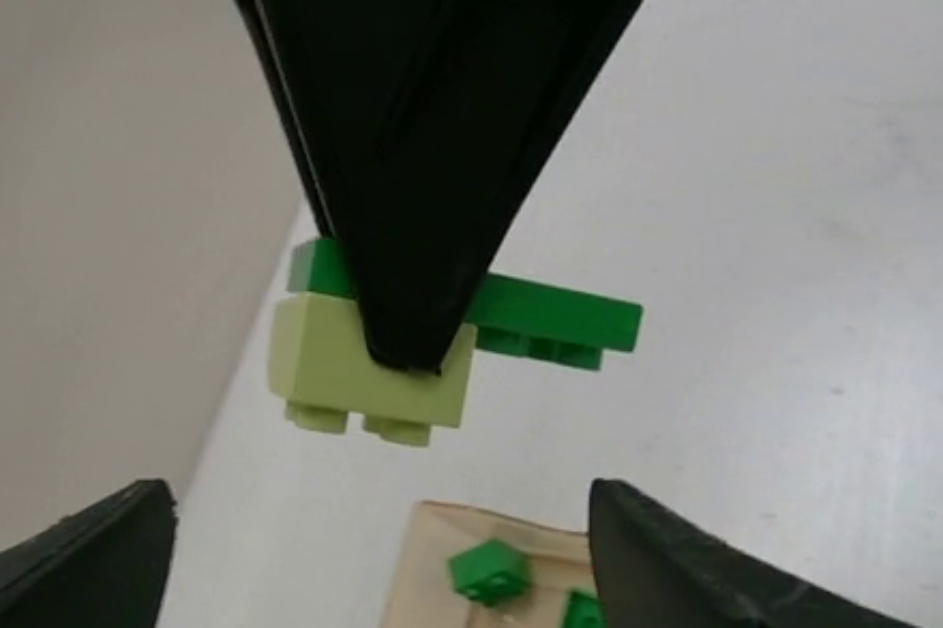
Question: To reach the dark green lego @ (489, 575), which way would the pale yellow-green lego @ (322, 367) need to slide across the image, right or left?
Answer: right

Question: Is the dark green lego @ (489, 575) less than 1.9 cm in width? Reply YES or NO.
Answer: NO

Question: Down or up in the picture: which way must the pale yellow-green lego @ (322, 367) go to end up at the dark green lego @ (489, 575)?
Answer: down

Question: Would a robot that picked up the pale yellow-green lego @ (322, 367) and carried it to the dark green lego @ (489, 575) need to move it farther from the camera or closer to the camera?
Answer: farther

